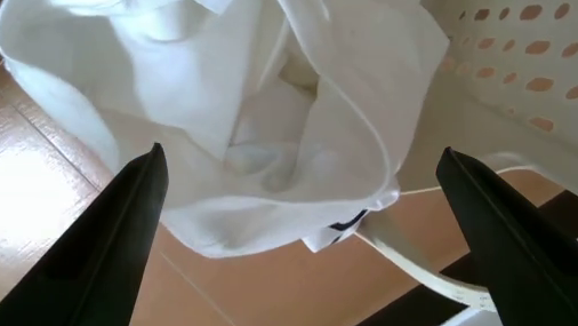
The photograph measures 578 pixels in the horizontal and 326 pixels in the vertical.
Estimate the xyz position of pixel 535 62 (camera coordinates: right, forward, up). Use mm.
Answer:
(243, 373, 99)

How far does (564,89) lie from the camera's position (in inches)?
13.27

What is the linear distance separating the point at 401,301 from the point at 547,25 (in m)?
0.480

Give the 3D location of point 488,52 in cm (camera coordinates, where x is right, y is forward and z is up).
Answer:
(22.4, 42.5, 12.4)

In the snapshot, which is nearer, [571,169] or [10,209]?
[571,169]

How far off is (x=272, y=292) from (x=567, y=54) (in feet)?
1.680

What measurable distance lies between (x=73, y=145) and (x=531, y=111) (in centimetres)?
53.9

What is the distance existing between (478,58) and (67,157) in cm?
53.5

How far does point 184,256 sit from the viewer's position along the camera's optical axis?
56.7cm

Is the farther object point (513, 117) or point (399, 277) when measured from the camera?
point (399, 277)

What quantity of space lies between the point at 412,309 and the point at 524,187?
279mm

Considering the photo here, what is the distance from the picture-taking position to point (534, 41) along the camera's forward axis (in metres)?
0.383

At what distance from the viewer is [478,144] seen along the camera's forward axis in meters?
0.349

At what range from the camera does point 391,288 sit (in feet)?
2.226

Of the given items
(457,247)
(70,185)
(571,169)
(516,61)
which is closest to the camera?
(571,169)

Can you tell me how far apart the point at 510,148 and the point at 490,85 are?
0.339 ft

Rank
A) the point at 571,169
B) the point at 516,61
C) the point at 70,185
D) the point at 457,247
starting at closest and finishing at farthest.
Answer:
the point at 571,169 → the point at 516,61 → the point at 70,185 → the point at 457,247

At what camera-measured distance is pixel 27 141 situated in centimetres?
47.7

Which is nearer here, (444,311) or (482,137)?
(482,137)

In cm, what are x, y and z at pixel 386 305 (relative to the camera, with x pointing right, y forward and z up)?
(18.2, 68.0, -26.6)

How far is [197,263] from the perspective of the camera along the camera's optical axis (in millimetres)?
575

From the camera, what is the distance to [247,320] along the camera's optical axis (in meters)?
0.632

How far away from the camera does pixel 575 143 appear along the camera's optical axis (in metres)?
0.306
